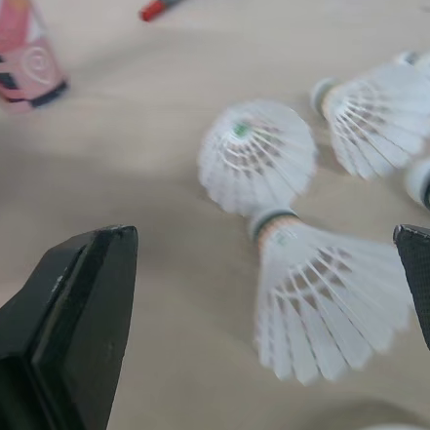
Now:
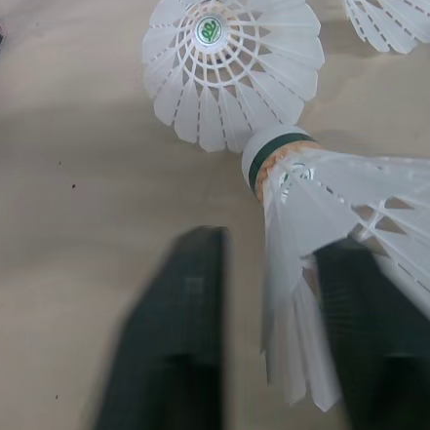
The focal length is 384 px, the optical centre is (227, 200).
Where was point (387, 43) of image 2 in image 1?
[355, 169]
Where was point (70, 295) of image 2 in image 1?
hidden
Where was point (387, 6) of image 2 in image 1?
[360, 145]
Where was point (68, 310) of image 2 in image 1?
hidden
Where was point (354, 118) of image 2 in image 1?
[322, 214]
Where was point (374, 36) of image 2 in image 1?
[348, 163]
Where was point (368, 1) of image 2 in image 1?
[348, 138]
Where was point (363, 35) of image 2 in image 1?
[340, 160]
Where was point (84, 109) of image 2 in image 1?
[123, 157]
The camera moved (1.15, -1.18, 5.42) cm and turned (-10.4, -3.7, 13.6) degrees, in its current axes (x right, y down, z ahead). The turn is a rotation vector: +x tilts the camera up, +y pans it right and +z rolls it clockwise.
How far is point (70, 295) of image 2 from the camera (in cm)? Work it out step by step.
Match in image 1: hidden, so can't triangulate
Depth by eye: about 14.2 cm
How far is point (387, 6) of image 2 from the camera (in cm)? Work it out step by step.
Match in image 1: (360, 145)
Lens distortion: small
Without the rotation = (360, 145) rotated by (10.4, 3.7, -13.6) degrees = (369, 34)
Parallax in y = 34 - 6 = 28 px
Pixels from centre = 34 - 200 = -166 px
Depth = (focal length * move down - pixels from centre * move ahead) / parallax = (384 * (-1.18) - (-166) * 5.42) / 28 = (-453.12 - (-899.72)) / 28 = 446.6 / 28 = 16.0 cm
